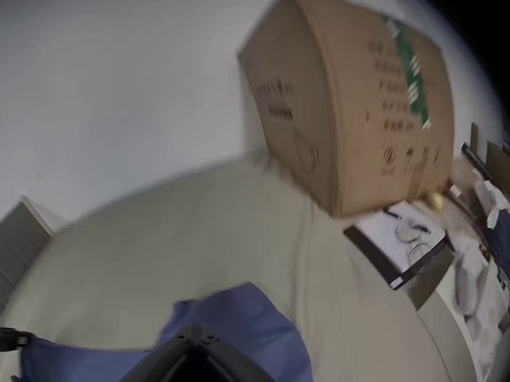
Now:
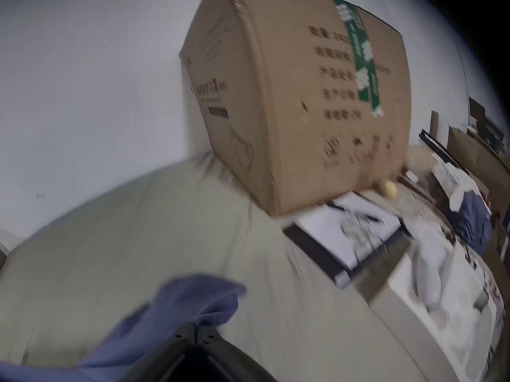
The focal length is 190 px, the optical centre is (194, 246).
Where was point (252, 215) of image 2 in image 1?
[314, 215]
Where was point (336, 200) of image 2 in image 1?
[391, 207]
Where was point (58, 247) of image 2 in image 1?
[110, 232]
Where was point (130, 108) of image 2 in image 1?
[187, 102]
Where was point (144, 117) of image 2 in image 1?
[201, 112]
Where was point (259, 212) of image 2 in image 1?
[321, 213]
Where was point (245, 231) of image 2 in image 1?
[309, 230]
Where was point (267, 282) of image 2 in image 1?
[331, 280]
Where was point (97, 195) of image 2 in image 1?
[150, 186]
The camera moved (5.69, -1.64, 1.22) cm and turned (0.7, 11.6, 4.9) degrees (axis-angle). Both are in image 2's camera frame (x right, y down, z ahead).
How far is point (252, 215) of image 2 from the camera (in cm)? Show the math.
Match in image 1: (314, 215)
Lens distortion: too large to triangulate
Depth ≈ 41.5 cm
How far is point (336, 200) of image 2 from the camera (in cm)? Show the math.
Match in image 1: (391, 207)
Lens distortion: too large to triangulate
Depth ≈ 35.6 cm
